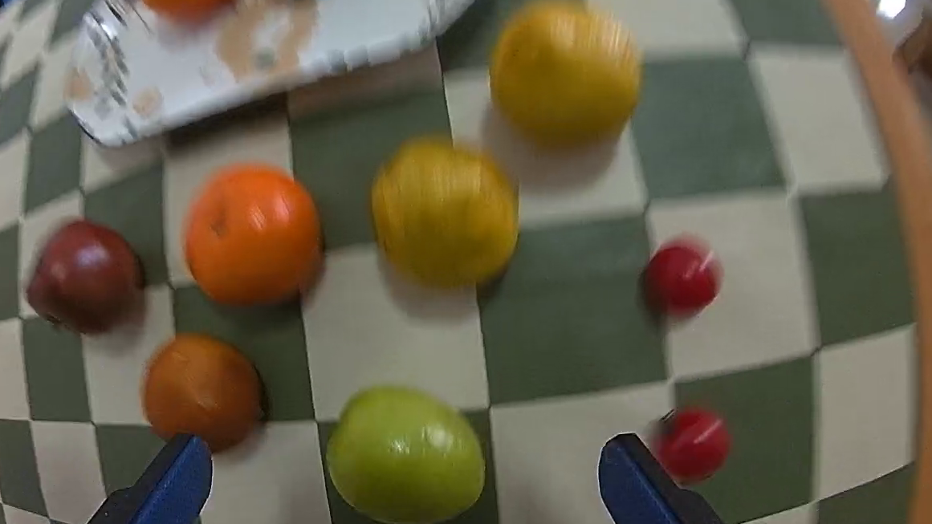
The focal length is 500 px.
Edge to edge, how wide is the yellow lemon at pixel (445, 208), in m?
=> roughly 0.051 meters
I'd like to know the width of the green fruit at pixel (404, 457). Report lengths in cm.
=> roughly 5.9 centimeters
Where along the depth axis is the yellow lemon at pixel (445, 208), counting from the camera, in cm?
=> roughly 16.2 centimeters
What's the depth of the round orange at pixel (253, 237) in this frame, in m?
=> roughly 0.187 meters
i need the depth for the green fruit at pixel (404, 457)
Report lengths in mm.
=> roughly 168 millimeters
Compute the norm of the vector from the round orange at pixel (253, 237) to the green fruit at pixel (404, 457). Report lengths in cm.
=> roughly 10.1 centimeters
